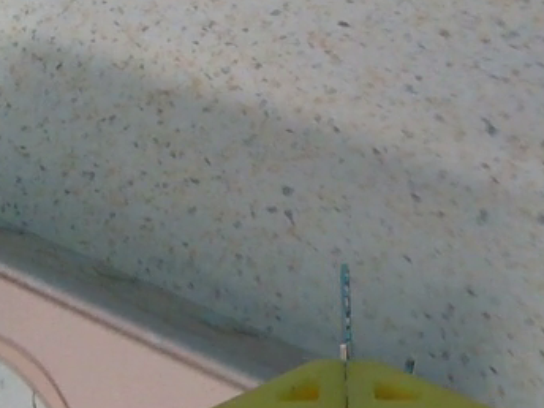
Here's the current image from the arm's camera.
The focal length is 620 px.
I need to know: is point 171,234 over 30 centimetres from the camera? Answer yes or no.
No.
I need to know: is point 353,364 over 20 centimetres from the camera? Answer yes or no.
No.
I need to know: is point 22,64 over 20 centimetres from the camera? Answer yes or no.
Yes.
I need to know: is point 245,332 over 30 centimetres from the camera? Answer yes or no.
No.
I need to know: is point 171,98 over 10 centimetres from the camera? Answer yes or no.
Yes.
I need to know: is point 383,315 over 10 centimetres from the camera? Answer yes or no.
Yes.
